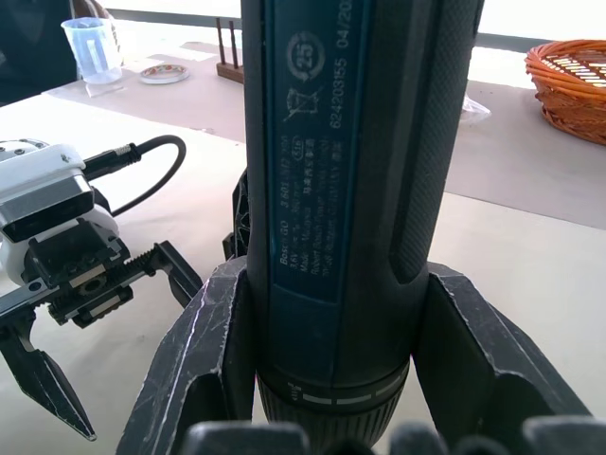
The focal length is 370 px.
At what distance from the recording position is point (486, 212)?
34.6 cm

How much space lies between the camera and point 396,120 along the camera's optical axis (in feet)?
0.180

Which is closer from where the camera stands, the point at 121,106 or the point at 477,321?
the point at 477,321

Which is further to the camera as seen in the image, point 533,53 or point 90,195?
point 533,53

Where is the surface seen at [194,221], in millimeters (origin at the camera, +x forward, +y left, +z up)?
(334, 97, 6)

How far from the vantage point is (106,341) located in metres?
0.240

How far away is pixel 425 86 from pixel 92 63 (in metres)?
0.756

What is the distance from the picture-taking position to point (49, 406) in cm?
16.5

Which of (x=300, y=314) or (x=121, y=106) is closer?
(x=300, y=314)

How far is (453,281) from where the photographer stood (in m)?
0.075

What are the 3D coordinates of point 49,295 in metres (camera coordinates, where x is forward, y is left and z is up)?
(0.181, 0.125, -0.033)

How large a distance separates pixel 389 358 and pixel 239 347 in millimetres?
31

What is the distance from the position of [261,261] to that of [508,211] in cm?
34.4

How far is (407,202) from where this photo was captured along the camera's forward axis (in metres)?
0.060

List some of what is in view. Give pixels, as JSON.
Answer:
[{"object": "clear measuring cup", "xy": [91, 49]}]

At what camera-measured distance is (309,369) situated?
74mm

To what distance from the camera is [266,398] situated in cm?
8.8

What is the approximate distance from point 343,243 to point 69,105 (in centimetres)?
67.3
